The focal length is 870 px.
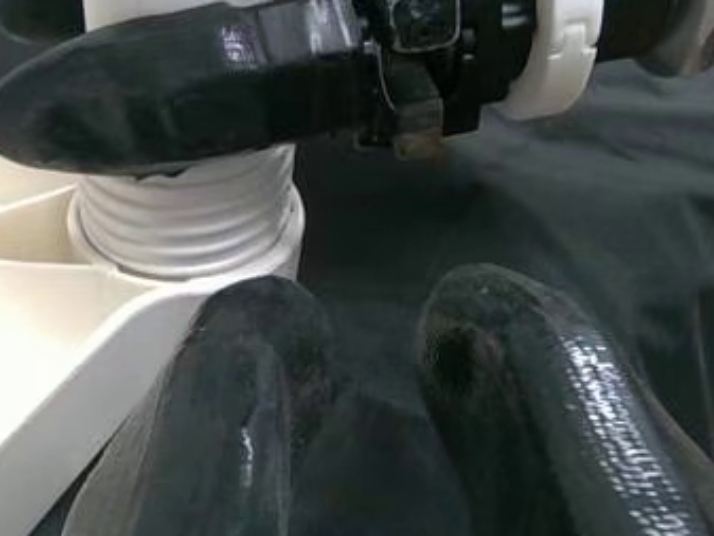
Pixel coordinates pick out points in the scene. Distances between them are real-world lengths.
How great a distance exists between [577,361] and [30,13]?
0.170 metres

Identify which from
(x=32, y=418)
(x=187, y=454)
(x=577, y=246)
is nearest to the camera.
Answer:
(x=187, y=454)

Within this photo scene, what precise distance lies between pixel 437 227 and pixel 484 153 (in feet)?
0.123

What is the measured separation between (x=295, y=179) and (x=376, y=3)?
0.111 m

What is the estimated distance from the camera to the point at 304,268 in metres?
0.232

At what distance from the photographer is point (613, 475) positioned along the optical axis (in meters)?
0.062

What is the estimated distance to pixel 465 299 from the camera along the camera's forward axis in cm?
8.6

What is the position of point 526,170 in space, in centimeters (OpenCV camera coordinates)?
(5.2, -3.0, 26.8)

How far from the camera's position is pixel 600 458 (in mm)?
63

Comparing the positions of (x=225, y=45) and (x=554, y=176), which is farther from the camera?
(x=554, y=176)

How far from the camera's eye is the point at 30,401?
14.5 cm

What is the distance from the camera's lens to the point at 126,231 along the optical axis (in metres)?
0.175

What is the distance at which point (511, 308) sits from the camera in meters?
0.079

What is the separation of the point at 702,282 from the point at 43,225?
0.178 meters

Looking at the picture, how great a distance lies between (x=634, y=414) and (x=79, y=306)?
5.29 inches

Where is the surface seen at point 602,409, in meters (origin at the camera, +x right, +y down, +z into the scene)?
(0.019, 0.011, 0.067)

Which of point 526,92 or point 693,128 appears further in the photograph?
point 693,128

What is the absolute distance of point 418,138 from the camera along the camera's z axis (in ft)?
0.538

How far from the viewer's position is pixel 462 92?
17.0 cm

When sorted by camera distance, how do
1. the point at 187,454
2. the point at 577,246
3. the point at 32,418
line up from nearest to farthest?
1. the point at 187,454
2. the point at 32,418
3. the point at 577,246

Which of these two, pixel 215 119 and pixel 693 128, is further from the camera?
pixel 693 128

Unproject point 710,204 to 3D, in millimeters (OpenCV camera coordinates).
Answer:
(107, -19, 267)
